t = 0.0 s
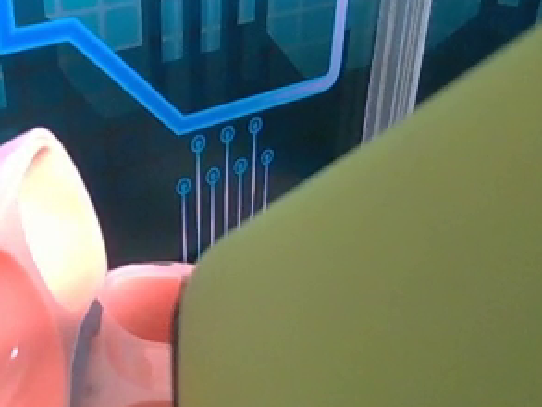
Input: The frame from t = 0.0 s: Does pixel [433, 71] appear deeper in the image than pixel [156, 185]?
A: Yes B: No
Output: A
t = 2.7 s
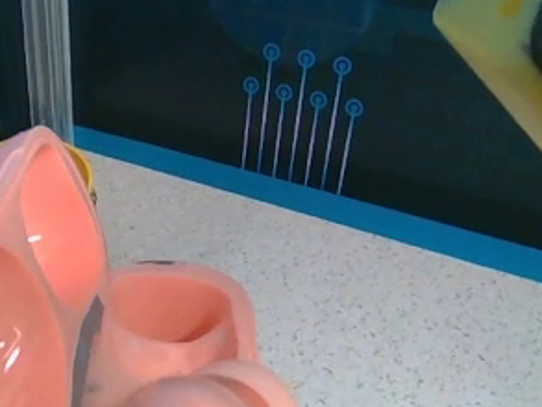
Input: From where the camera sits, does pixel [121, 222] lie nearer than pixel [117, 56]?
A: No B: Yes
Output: B
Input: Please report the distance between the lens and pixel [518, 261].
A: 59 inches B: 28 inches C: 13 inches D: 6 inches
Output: B
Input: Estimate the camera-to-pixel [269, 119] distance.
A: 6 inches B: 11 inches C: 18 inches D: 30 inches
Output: D
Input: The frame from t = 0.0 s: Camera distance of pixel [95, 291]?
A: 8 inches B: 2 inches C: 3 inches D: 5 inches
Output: C
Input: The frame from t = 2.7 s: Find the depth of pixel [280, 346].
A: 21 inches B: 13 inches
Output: A
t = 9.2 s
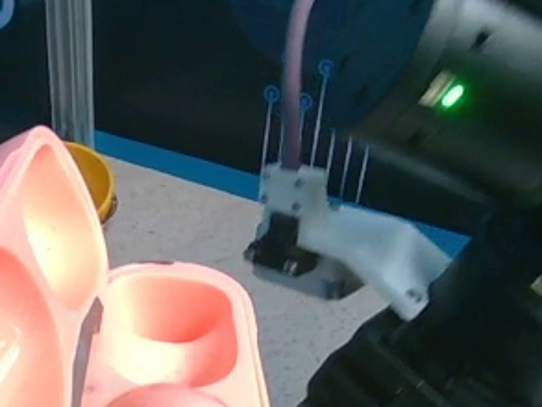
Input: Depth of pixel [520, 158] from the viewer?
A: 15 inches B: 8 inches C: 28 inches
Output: B
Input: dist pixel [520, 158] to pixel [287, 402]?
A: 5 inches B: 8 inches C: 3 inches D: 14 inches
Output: D
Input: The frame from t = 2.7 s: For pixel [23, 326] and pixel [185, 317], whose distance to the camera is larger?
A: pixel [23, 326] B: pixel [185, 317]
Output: B
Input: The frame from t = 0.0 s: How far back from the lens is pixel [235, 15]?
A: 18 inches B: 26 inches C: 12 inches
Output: B
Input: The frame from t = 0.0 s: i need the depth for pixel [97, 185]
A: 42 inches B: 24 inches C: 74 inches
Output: B
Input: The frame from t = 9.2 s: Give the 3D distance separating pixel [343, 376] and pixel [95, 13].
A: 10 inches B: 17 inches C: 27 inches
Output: C
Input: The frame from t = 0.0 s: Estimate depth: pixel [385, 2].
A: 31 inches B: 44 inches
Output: A
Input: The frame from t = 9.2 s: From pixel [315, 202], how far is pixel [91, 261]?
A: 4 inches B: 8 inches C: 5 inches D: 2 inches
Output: B
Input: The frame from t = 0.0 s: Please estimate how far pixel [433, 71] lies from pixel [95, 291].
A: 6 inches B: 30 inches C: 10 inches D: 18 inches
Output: B
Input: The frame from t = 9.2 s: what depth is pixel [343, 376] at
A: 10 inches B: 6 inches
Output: A
